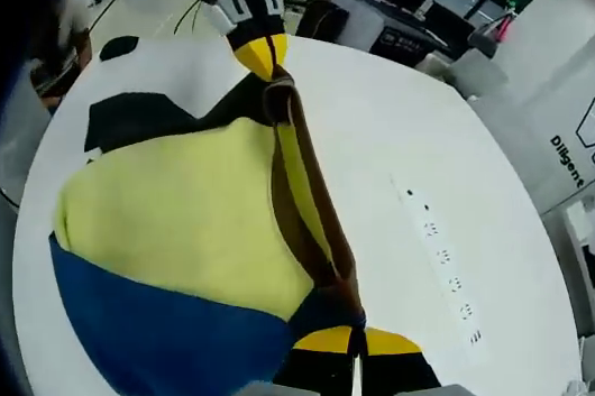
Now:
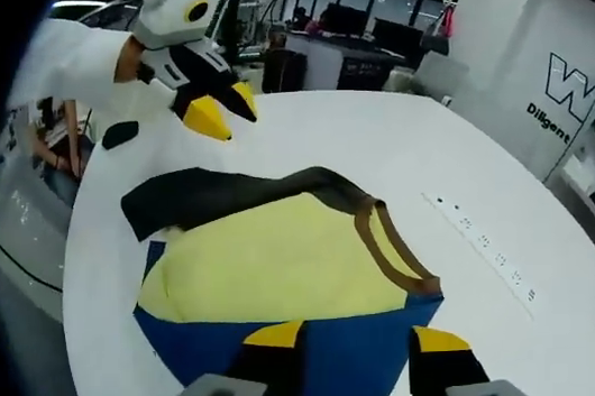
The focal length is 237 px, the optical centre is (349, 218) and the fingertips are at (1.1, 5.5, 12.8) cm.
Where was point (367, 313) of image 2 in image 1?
[251, 307]
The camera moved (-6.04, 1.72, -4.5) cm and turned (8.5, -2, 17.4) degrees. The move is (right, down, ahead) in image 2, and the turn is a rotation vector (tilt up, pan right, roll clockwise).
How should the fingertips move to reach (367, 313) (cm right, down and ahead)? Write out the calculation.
In image 1: (251, 307)
Lens distortion: too large to triangulate
Estimated depth ≈ 20.7 cm
Right of the camera ≈ 1.7 cm
Down from the camera ≈ 8.8 cm
From the fingertips = (right, down, depth) − fingertips = (1.7, 8.8, 20.7) − (1.1, 5.5, 12.8) = (0.6, 3.3, 7.9) cm
Between the fingers? no
